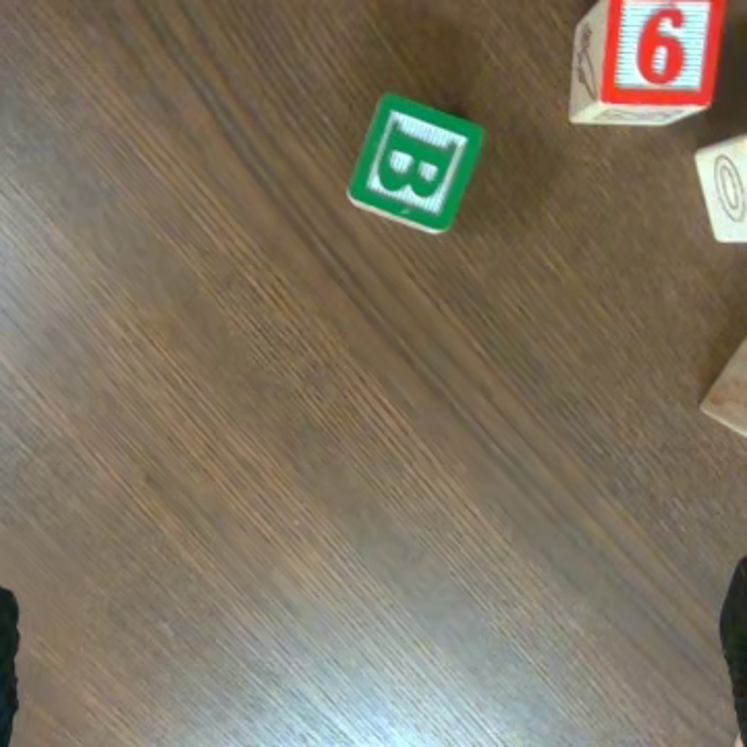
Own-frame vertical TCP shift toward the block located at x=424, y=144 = up
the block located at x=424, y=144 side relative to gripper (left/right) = right
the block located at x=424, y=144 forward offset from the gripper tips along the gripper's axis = 0.12 m
